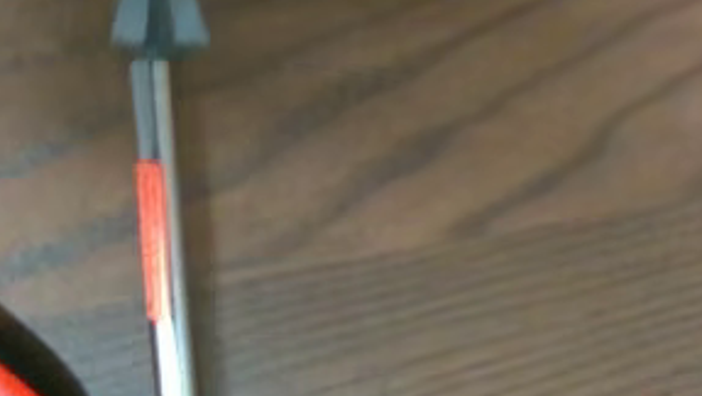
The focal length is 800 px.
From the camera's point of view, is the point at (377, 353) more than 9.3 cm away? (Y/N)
Y

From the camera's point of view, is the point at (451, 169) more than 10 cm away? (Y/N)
Y

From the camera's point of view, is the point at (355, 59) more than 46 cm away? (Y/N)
N

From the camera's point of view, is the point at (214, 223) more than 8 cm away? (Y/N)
Y

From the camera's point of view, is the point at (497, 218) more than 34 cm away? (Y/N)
N

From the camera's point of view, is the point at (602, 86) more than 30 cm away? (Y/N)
N

